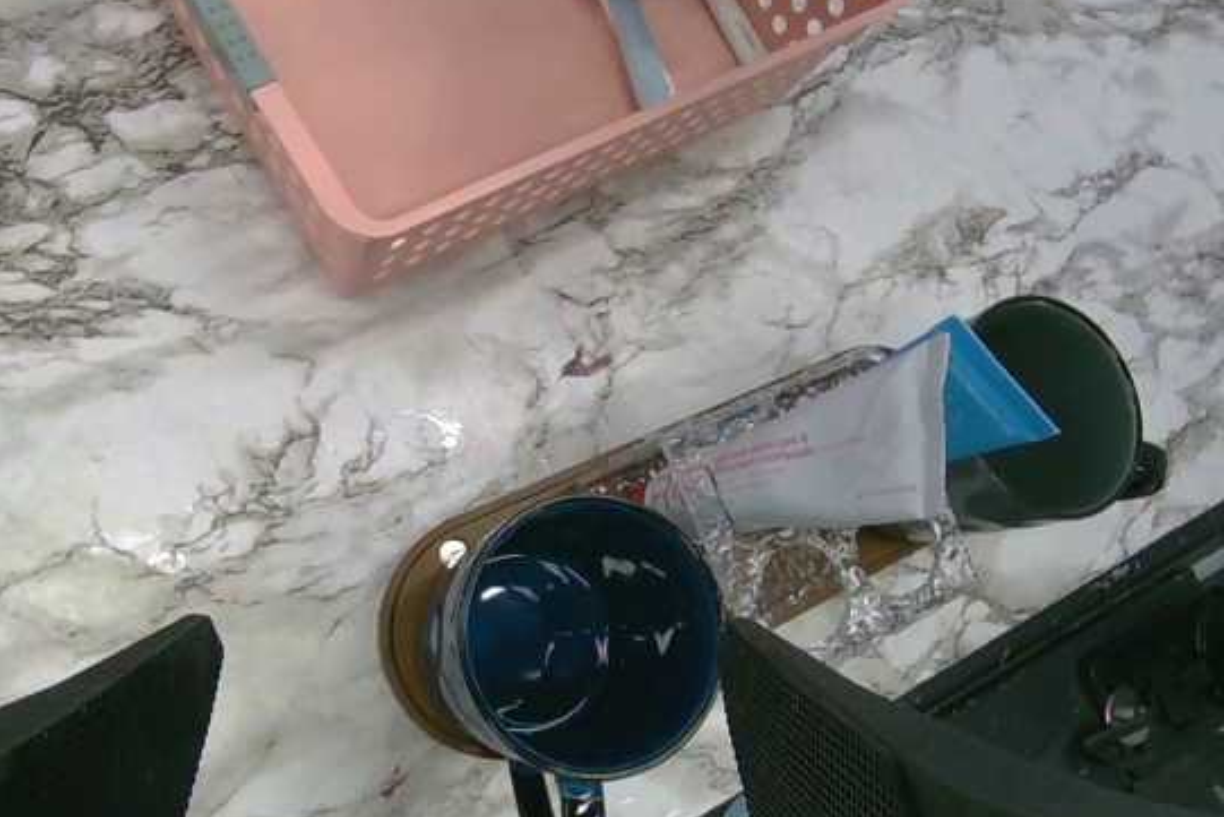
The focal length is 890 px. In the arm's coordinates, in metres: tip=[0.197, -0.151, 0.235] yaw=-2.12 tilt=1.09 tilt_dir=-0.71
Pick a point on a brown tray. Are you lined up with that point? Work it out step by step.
Brown tray: at (412, 591)
Spot straight below the gripper: (330, 671)
Offset right in the picture ≈ 0.028 m
Offset up in the picture ≈ 0.030 m
Picture right, in the arm's axes = (cos(yaw), sin(yaw)) = (cos(-2.12), sin(-2.12)) = (-0.522, -0.853)
Picture up, in the arm's axes = (-sin(yaw), cos(yaw)) = (0.853, -0.522)
Move = offset right * picture right + offset up * picture up = 0.028 * (-0.522, -0.853) + 0.030 * (0.853, -0.522) = (0.011, -0.040) m
New position = tip + move = (0.197, -0.151) + (0.011, -0.040) = (0.208, -0.191) m
Length of the move = sqrt(0.011^2 + (-0.040)^2) = 0.041 m
Lined up (within 0.02 m)? 0.041 >= 0.02, so no
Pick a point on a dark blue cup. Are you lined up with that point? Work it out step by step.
Dark blue cup: at (578, 625)
Spot straight below the gripper: (330, 671)
Offset right in the picture ≈ 0.091 m
Offset up in the picture ≈ 0.017 m
Picture right, in the arm's axes = (cos(yaw), sin(yaw)) = (cos(-2.12), sin(-2.12)) = (-0.522, -0.853)
Picture up, in the arm's axes = (-sin(yaw), cos(yaw)) = (0.853, -0.522)
Move = offset right * picture right + offset up * picture up = 0.091 * (-0.522, -0.853) + 0.017 * (0.853, -0.522) = (-0.033, -0.086) m
New position = tip + move = (0.197, -0.151) + (-0.033, -0.086) = (0.164, -0.237) m
Length of the move = sqrt((-0.033)^2 + (-0.086)^2) = 0.092 m
Lined up (within 0.02 m)? 0.092 >= 0.02, so no
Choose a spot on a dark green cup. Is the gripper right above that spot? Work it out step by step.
Dark green cup: at (1066, 478)
Spot straight below the gripper: (330, 671)
Offset right in the picture ≈ 0.284 m
Offset up in the picture ≈ 0.078 m
Picture right, in the arm's axes = (cos(yaw), sin(yaw)) = (cos(-2.12), sin(-2.12)) = (-0.522, -0.853)
Picture up, in the arm's axes = (-sin(yaw), cos(yaw)) = (0.853, -0.522)
Move = offset right * picture right + offset up * picture up = 0.284 * (-0.522, -0.853) + 0.078 * (0.853, -0.522) = (-0.082, -0.283) m
New position = tip + move = (0.197, -0.151) + (-0.082, -0.283) = (0.115, -0.434) m
Length of the move = sqrt((-0.082)^2 + (-0.283)^2) = 0.295 m
Lined up (within 0.02 m)? 0.295 >= 0.02, so no
